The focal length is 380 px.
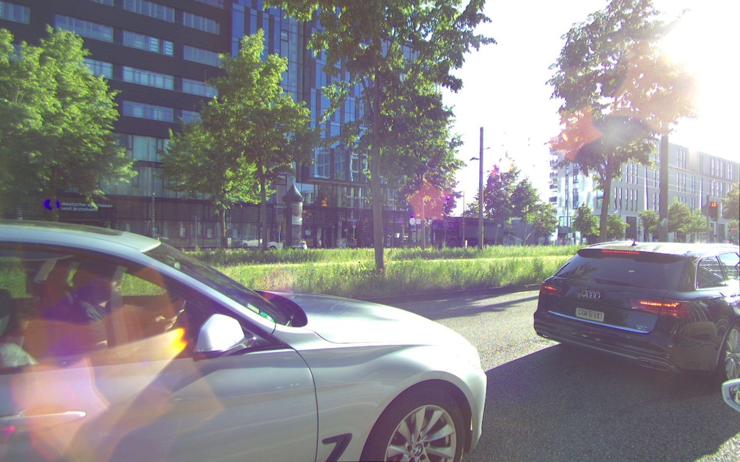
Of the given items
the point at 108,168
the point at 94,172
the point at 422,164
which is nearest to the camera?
the point at 422,164

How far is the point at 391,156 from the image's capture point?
2137cm

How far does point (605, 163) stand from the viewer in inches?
570

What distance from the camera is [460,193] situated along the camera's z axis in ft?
125

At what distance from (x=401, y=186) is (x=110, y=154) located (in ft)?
60.4

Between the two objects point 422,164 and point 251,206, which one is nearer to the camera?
point 422,164

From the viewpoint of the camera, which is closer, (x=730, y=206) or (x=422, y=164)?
(x=422, y=164)

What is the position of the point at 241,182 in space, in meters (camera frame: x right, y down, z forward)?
(-9.42, -3.54, 27.11)

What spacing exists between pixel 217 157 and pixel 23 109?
24.2 feet

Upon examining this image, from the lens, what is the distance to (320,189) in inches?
2277

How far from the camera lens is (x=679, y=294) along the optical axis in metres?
3.61

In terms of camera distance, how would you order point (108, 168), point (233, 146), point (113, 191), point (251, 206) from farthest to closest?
point (251, 206) → point (113, 191) → point (108, 168) → point (233, 146)

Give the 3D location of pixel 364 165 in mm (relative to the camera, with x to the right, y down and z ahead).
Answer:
(-207, -1602, 9237)

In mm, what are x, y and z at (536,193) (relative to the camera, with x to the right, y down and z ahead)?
(12184, -2890, 28278)

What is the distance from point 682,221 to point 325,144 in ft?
291

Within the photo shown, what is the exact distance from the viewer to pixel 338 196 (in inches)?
1934

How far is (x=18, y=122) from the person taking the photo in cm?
1552

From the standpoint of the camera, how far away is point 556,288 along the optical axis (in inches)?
181

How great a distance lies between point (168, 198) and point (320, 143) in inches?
1416

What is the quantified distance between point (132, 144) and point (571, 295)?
43318 mm

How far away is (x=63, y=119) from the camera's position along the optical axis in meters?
21.4

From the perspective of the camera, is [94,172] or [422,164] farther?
[94,172]

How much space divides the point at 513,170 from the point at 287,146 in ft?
105
